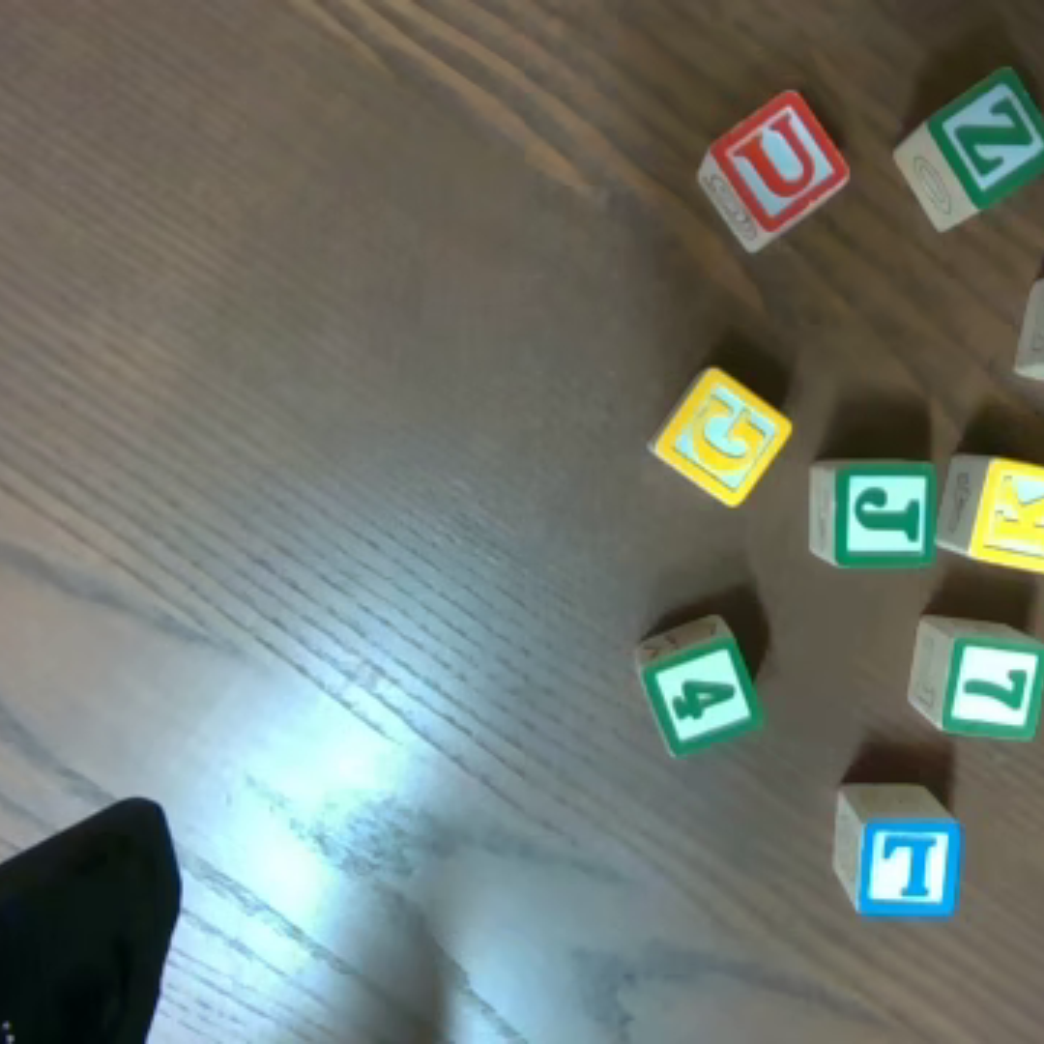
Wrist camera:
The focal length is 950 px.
Please work out how wide the yellow block @ (723, 433) is. Use cm. Round it. -> 3
Let me know the depth of the yellow block @ (723, 433). Use cm. Round it. -> 27
How wide does the hand have to open to take the red-faced block @ (775, 169)? Use cm. Round it. -> 3
what's the real distance the yellow block @ (723, 433) to the red-faced block @ (775, 169)
Use cm. Round it. -> 7
depth of the red-faced block @ (775, 169)
Use cm. Round it. -> 26
